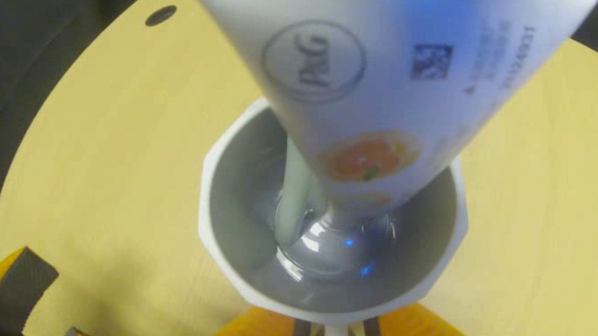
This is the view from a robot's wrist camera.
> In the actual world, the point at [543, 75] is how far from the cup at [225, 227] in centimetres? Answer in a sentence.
The actual distance between the point at [543, 75] and the cup at [225, 227] is close to 31.9 cm.
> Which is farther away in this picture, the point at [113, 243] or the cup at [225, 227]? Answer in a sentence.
Comparing the cup at [225, 227] and the point at [113, 243], the more distant object is the point at [113, 243].
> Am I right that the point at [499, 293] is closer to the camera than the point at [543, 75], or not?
yes
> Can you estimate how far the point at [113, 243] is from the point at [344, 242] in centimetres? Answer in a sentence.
The estimated distance from the point at [113, 243] to the point at [344, 242] is 21.7 cm.
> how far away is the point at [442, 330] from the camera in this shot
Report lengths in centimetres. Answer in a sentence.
Judging by eye, the point at [442, 330] is 8.0 cm from the camera.
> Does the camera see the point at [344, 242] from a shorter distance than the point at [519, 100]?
yes
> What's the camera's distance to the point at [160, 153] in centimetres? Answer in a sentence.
The picture puts the point at [160, 153] at a depth of 23.9 cm.
